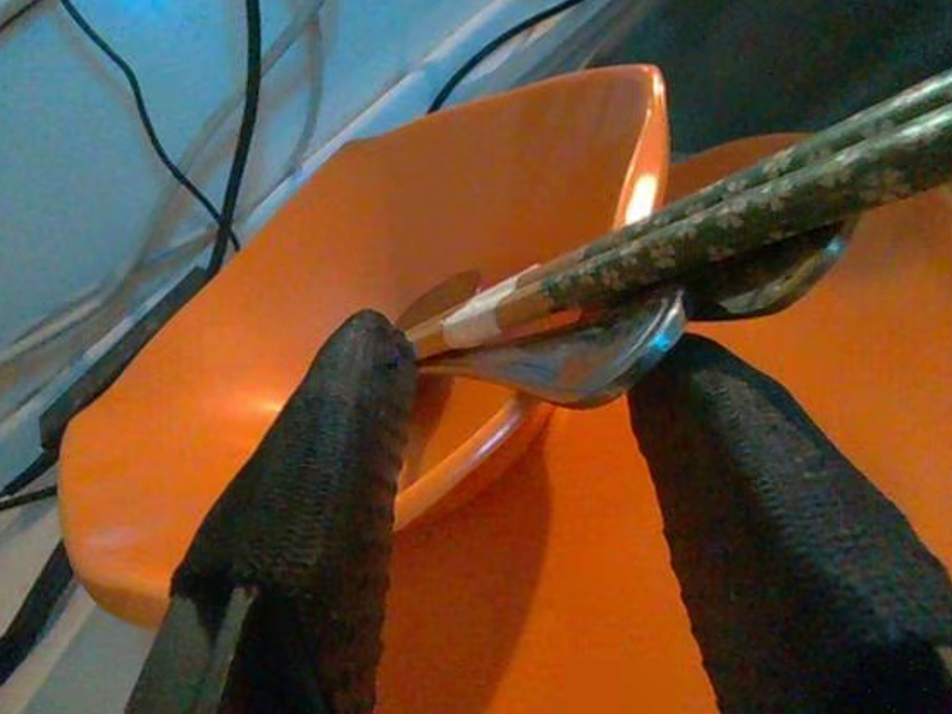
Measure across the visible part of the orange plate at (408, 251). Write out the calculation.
Real span ≈ 17.8 cm
Endpoints: (65, 538), (631, 67)
Span in pixels = sqrt((631 - 65)^2 + (538 - 67)^2) = 736 px
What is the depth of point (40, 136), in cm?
37.9
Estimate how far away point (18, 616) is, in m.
0.288
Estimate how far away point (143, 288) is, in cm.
42.5
